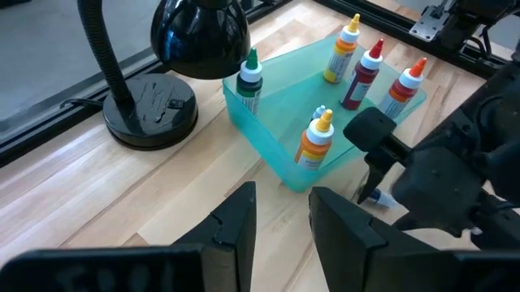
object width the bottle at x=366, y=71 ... 3.2 cm.
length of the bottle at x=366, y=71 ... 11.6 cm.
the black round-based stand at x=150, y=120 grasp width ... 11.9 cm.
